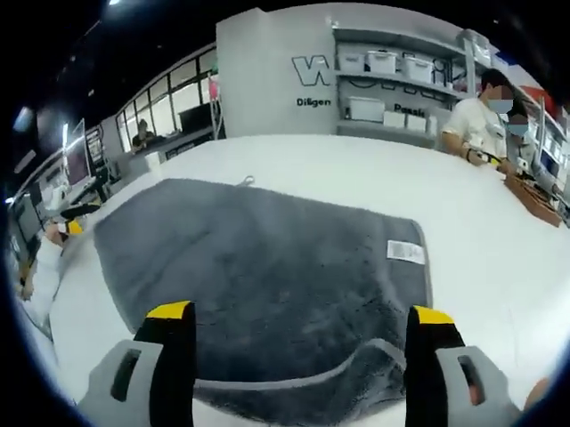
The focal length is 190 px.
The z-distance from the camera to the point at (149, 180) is 23 in.
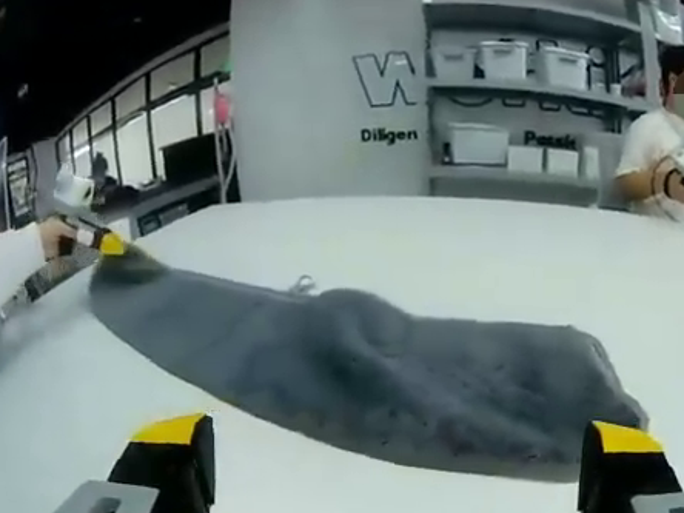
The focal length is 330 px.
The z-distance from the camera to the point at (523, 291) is 14 in.
